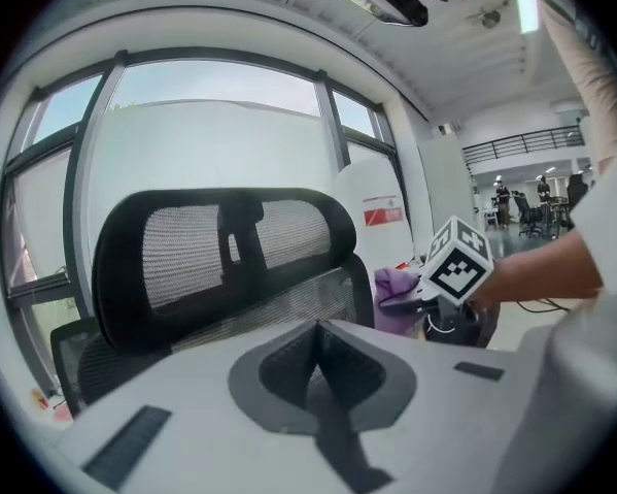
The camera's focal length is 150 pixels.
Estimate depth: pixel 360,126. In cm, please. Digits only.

143.1

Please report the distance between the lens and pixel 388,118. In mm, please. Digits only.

1466

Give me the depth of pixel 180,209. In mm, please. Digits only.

162

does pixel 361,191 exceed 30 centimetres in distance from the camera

yep

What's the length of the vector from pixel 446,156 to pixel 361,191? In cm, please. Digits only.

143.1

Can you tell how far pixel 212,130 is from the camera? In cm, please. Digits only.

71.2

